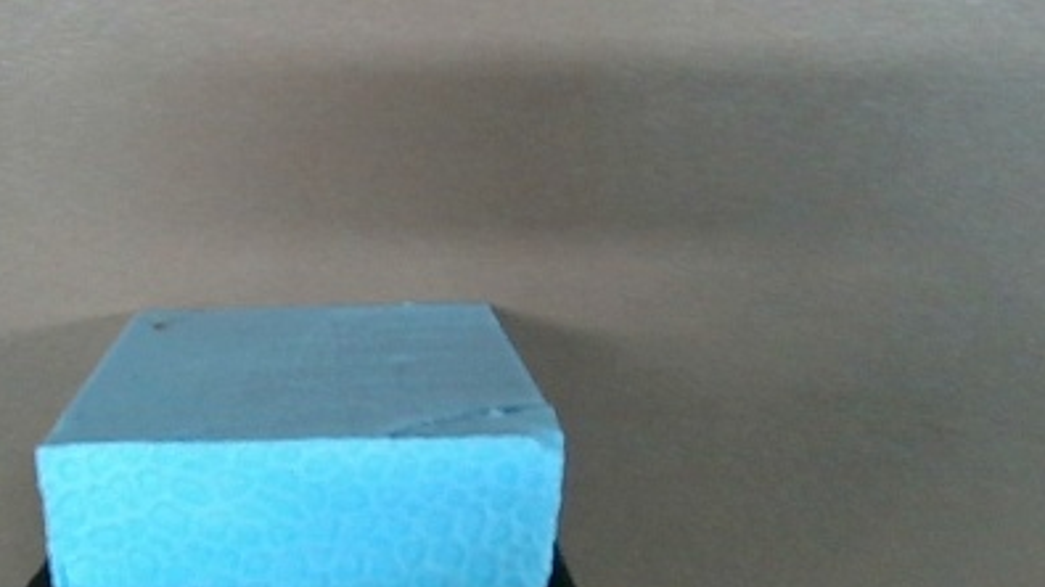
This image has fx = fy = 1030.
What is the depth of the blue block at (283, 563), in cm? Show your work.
Physical span ≈ 6.0 cm
Edges: (51, 563), (548, 563)
Span in the image = 548 - 51 = 497 px
Depth = focal length · physical span / span in the image = 1030 · 6.0 / 497 = 12.4 cm
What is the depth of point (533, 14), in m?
0.170
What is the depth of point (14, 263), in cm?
17.1
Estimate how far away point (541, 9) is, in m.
0.170
